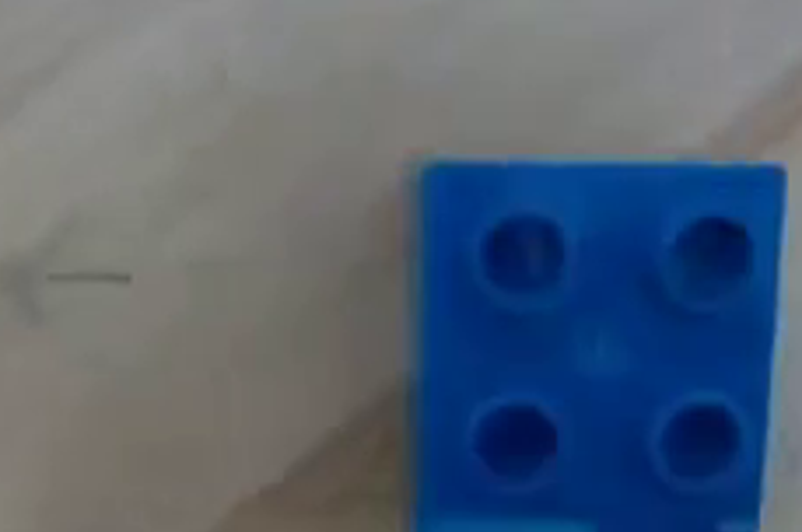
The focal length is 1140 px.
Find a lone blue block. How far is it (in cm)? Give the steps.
Location: (597, 383)
Opposite edges: (419, 383), (773, 394)
Size in the image = sqrt((773 - 419)^2 + (394 - 383)^2) = 354 px
Physical size: about 3.2 cm
Depth = focal length * physical size / size in the image = 1140 * 3.2 / 354 = 10.3 cm
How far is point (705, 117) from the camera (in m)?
0.115
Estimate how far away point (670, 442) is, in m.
0.102
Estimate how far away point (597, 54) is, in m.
0.113
